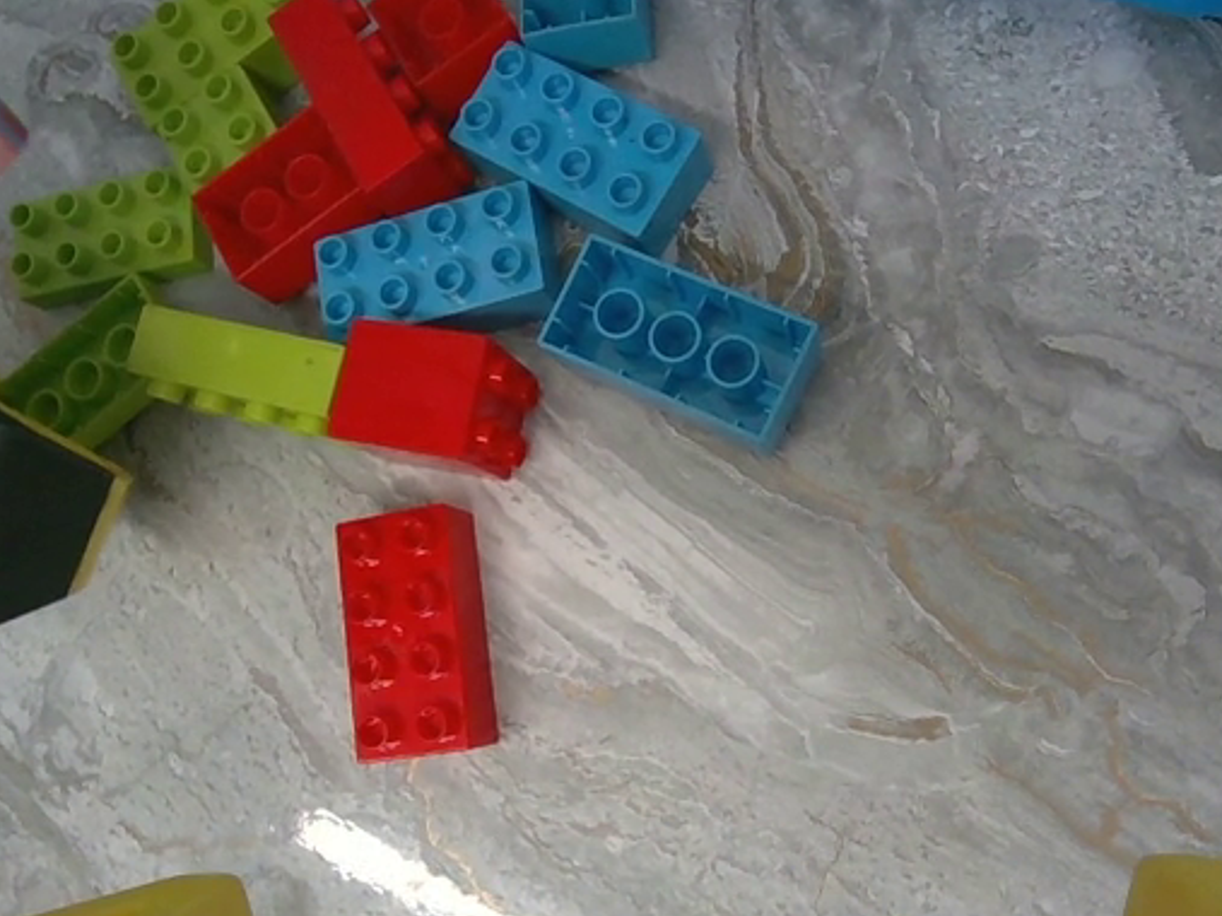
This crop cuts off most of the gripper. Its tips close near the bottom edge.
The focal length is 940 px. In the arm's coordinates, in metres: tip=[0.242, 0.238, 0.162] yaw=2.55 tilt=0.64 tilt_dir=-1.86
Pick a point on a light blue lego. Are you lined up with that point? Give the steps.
Light blue lego: pixel (623, 167)
Going straight down, the gripper lands at: (813, 785)
Gap right in the picture ≈ -0.040 m
Gap up in the picture ≈ 0.159 m
Picture right, in the arm's axes = (cos(yaw), sin(yaw)) = (cos(2.55), sin(2.55)) = (-0.830, 0.558)
Picture up, in the arm's axes = (-sin(yaw), cos(yaw)) = (-0.558, -0.830)
Move = gap right × picture right + gap up × picture up = -0.040 × (-0.830, 0.558) + 0.159 × (-0.558, -0.830) = (-0.056, -0.154) m
Goal = tip + move = (0.242, 0.238) + (-0.056, -0.154) = (0.186, 0.084) m
Length of the move = √((-0.056)² + (-0.154)²) = 0.164 m
Lined up (within 0.02 m)? 0.164 ≥ 0.02, so no
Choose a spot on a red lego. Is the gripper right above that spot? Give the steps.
Red lego: pixel (415, 623)
Going straight down, the gripper lands at: (813, 785)
Gap right in the picture ≈ -0.098 m
Gap up in the picture ≈ 0.042 m
Picture right, in the arm's axes = (cos(yaw), sin(yaw)) = (cos(2.55), sin(2.55)) = (-0.830, 0.558)
Picture up, in the arm's axes = (-sin(yaw), cos(yaw)) = (-0.558, -0.830)
Move = gap right × picture right + gap up × picture up = -0.098 × (-0.830, 0.558) + 0.042 × (-0.558, -0.830) = (0.058, -0.090) m
Goal = tip + move = (0.242, 0.238) + (0.058, -0.090) = (0.300, 0.148) m
Length of the move = √(0.058² + (-0.090)²) = 0.107 m
Lined up (within 0.02 m)? 0.107 ≥ 0.02, so no
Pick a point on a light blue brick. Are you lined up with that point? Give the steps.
Light blue brick: pixel (468, 261)
Going straight down, the gripper lands at: (813, 785)
Gap right in the picture ≈ -0.083 m
Gap up in the picture ≈ 0.137 m
Picture right, in the arm's axes = (cos(yaw), sin(yaw)) = (cos(2.55), sin(2.55)) = (-0.830, 0.558)
Picture up, in the arm's axes = (-sin(yaw), cos(yaw)) = (-0.558, -0.830)
Move = gap right × picture right + gap up × picture up = -0.083 × (-0.830, 0.558) + 0.137 × (-0.558, -0.830) = (-0.008, -0.160) m
Goal = tip + move = (0.242, 0.238) + (-0.008, -0.160) = (0.234, 0.078) m
Length of the move = √((-0.008)² + (-0.160)²) = 0.160 m
Lined up (within 0.02 m)? 0.160 ≥ 0.02, so no
